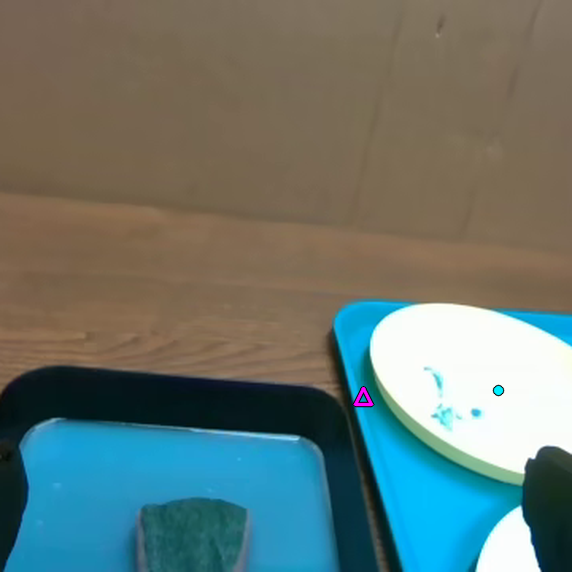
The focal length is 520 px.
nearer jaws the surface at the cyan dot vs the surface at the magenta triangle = surface at the magenta triangle
